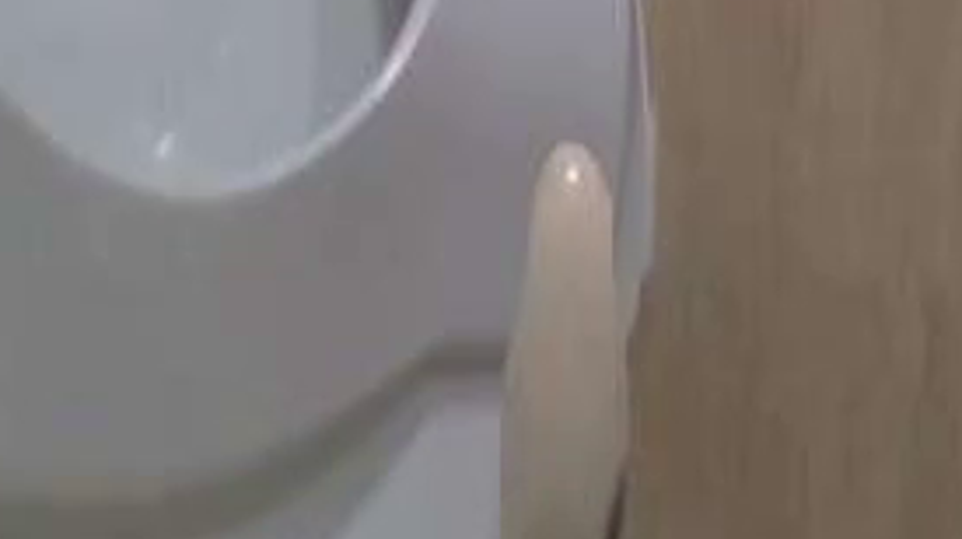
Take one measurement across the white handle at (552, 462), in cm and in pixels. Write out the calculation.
Actual size ≈ 2.1 cm
Edge pixels: (501, 462), (624, 462)
Size in the image = 624 − 501 = 123 px
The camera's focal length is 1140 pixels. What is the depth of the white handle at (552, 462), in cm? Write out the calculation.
Depth = focal length × actual size ÷ size in the image = 1140 × 2.1 ÷ 123 = 19.5 cm
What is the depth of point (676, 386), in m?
0.818
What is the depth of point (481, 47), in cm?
38.3
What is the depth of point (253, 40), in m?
0.407
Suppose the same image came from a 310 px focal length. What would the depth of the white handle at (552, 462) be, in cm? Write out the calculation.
Depth = focal length × actual size ÷ size in the image = 310 × 2.1 ÷ 123 = 5.3 cm
